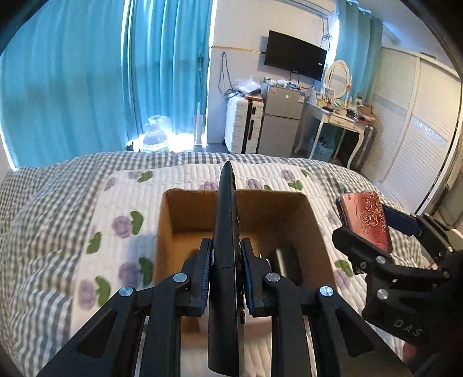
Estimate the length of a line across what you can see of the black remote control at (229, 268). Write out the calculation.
True size ≈ 1.7 cm
Edge pixels: (211, 268), (241, 269)
Size in the image = √((241 - 211)² + (269 - 268)²) = 30 px
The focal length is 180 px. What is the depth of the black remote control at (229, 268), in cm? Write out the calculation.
Depth = focal length · true size / size in the image = 180 · 1.7 / 30 = 10.2 cm
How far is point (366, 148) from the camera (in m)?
1.70
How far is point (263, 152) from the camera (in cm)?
182.8
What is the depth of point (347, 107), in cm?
160.2
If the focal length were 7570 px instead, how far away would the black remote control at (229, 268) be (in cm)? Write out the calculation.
Depth = focal length · true size / size in the image = 7570 · 1.7 / 30 = 429.0 cm
